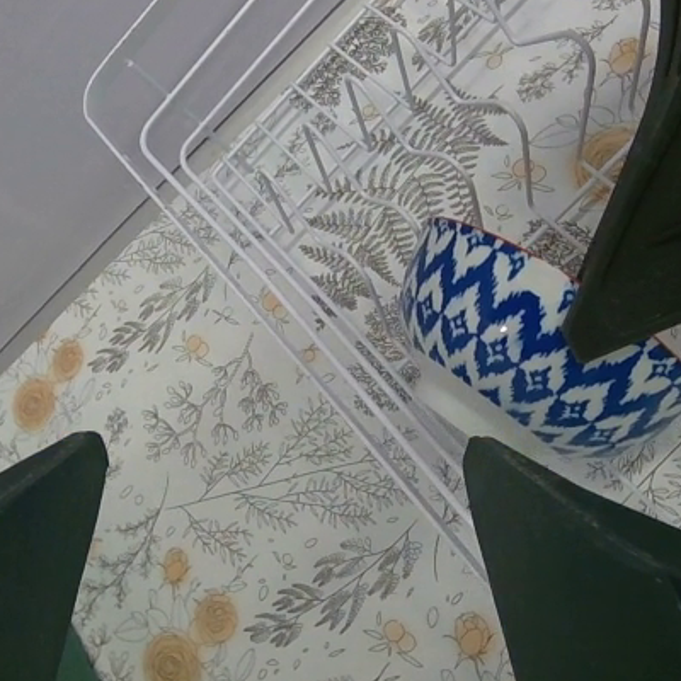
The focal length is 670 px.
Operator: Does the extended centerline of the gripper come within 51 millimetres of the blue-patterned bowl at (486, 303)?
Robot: no
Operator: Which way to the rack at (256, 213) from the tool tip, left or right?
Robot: left
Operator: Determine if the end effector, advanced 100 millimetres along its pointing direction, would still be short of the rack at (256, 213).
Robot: yes
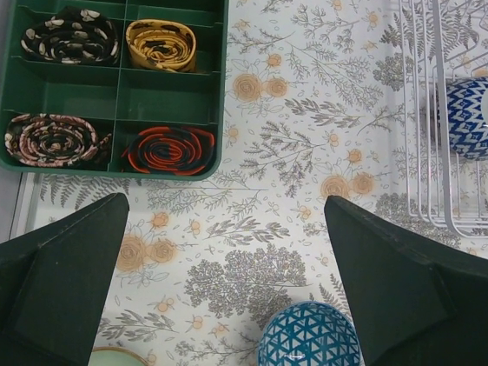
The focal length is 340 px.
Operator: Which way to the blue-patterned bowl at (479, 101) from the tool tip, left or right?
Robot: right
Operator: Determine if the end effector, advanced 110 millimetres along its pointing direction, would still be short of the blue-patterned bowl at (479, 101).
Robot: yes
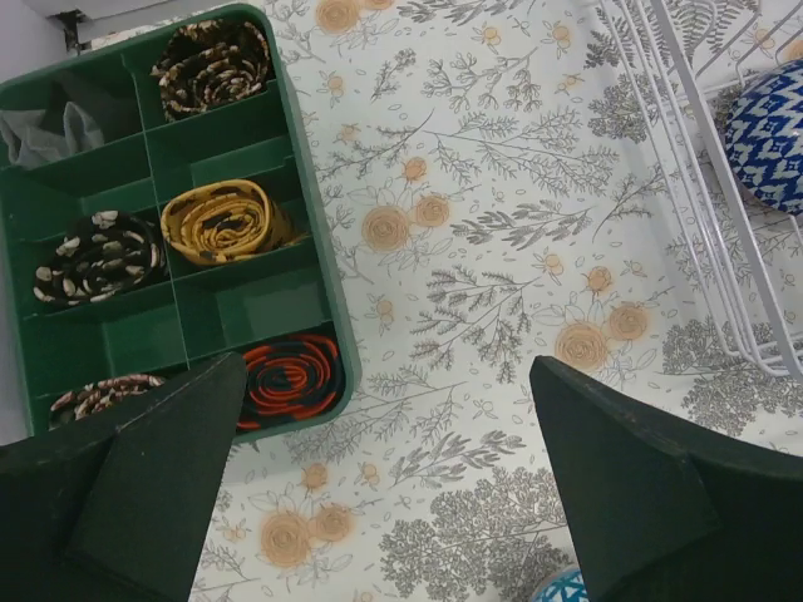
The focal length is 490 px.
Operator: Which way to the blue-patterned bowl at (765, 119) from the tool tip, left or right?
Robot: right
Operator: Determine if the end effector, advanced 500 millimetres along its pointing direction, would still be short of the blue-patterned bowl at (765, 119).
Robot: no
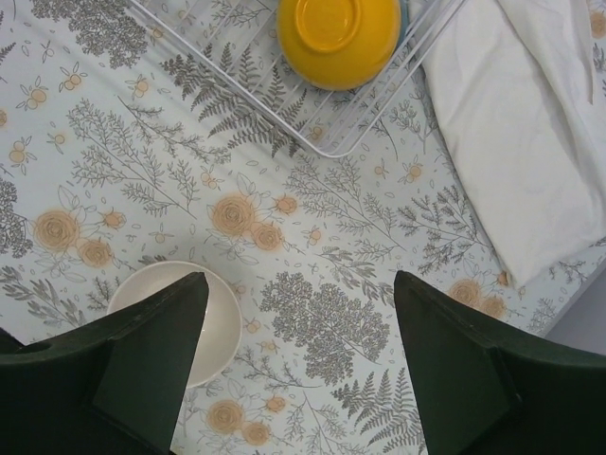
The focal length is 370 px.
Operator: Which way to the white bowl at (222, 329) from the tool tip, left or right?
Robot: left
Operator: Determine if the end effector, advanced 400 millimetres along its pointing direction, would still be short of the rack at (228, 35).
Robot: no
